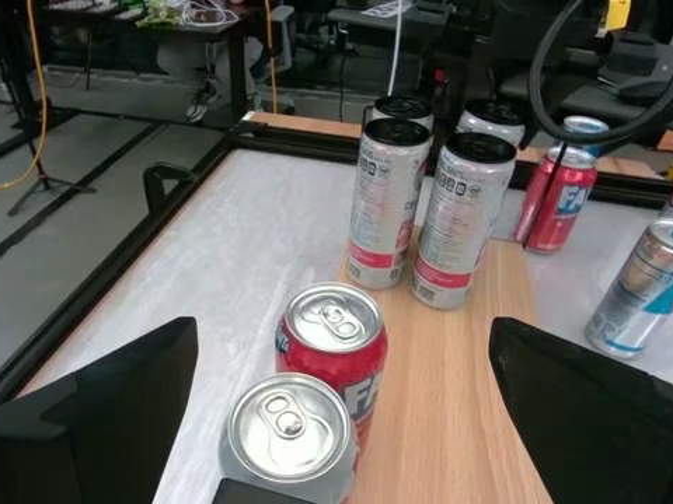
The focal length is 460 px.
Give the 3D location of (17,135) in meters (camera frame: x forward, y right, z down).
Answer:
(2.757, -2.064, -0.760)

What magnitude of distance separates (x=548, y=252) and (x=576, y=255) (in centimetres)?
4.0

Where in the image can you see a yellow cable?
(44, 126)

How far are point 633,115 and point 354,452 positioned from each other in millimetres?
899

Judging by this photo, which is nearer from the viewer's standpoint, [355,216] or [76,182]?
[355,216]

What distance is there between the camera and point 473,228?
0.385m

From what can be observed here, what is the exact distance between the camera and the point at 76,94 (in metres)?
3.286

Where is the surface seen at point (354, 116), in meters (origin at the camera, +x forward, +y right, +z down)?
(3.170, 0.114, -0.935)

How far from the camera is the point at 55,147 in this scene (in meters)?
2.643

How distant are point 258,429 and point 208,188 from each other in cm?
53.6

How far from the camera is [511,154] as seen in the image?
0.362m

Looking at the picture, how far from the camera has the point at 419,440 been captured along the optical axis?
332mm

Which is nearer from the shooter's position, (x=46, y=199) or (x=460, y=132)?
(x=460, y=132)

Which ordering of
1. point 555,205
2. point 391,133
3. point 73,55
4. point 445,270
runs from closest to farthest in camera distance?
point 391,133
point 445,270
point 555,205
point 73,55

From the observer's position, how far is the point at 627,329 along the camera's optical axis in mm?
450

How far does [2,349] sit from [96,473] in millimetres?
1820

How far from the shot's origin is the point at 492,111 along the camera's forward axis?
1.339 feet

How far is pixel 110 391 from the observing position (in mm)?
66
